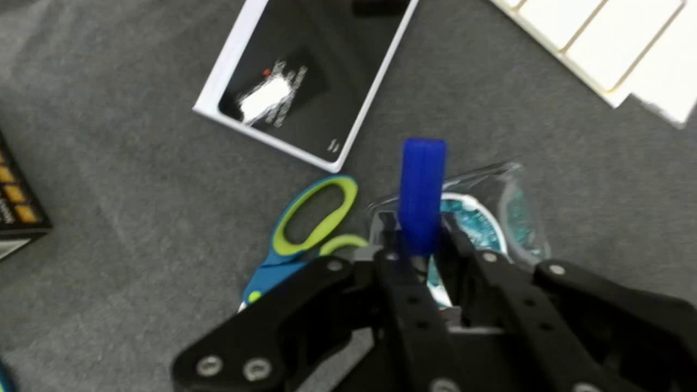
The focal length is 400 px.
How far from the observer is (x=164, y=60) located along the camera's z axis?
0.315 meters

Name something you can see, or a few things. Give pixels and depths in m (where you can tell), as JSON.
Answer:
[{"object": "smaller clear bin", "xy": [493, 183]}, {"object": "marker", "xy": [422, 185], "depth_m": 0.156}]

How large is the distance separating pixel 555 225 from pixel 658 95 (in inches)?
5.34

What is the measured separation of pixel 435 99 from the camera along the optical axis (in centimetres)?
31.7

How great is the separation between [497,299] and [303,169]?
22.5cm

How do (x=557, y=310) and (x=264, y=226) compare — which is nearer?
(x=557, y=310)

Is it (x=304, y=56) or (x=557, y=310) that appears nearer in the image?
(x=557, y=310)

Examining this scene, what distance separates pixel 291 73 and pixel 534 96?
0.193 meters

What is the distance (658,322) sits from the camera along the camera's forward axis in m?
0.098

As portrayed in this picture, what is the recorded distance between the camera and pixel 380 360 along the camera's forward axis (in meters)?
0.087

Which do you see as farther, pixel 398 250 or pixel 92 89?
pixel 92 89

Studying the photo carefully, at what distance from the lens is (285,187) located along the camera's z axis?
0.310 metres

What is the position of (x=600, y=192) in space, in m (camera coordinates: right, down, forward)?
(0.201, -0.004, 0.318)

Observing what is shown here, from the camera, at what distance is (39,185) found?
1.012ft

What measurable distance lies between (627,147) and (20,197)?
1.535 feet

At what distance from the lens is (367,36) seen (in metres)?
0.311

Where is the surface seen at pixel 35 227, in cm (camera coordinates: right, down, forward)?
(-23.0, 2.2, 29.3)

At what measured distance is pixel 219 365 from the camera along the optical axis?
0.081m
